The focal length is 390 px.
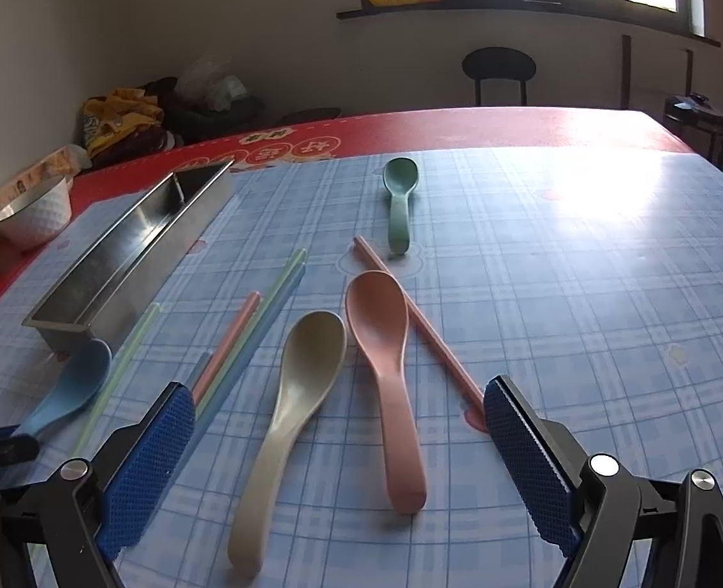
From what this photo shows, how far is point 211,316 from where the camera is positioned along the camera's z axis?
276mm

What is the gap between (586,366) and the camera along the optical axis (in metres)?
0.196

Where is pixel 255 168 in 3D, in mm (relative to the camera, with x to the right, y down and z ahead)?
(-143, -171, 505)

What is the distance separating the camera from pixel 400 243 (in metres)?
0.298

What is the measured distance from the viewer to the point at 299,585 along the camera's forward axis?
0.432 feet

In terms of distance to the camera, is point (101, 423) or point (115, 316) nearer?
point (101, 423)

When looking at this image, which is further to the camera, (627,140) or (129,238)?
(627,140)

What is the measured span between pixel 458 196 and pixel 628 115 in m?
0.480

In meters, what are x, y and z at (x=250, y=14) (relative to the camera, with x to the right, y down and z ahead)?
(-0.366, -0.960, 1.066)

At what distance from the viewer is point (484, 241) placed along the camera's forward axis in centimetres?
30.0

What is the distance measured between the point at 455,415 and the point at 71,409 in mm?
243

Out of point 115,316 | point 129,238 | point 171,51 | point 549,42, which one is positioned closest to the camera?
point 115,316

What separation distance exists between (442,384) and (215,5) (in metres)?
1.449

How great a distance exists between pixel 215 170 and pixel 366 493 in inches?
15.67

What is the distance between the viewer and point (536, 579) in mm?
118

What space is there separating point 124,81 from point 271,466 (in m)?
1.448

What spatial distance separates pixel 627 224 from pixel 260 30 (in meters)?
1.303

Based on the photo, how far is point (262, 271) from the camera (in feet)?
1.020

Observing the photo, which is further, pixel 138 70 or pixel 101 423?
pixel 138 70

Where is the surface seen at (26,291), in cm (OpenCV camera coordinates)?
(-41.1, 0.0, 35.7)

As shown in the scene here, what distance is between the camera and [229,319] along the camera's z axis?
0.271 m

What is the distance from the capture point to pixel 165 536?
0.149 m

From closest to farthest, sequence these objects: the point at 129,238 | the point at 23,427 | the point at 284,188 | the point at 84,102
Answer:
1. the point at 23,427
2. the point at 129,238
3. the point at 284,188
4. the point at 84,102
